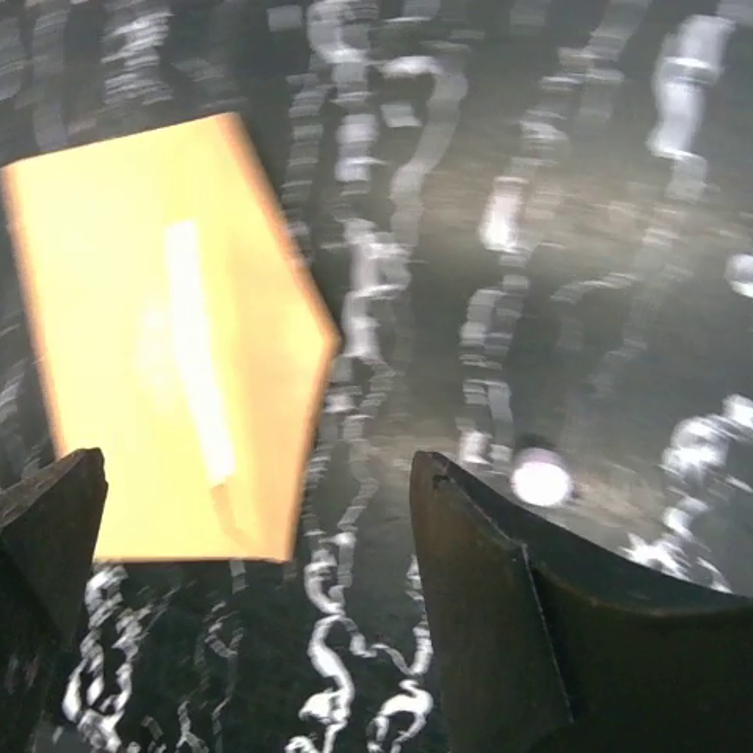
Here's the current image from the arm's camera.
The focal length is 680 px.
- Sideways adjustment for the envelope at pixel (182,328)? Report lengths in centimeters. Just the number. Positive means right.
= -4.3
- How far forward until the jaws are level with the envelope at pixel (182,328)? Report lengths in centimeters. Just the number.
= 15.9
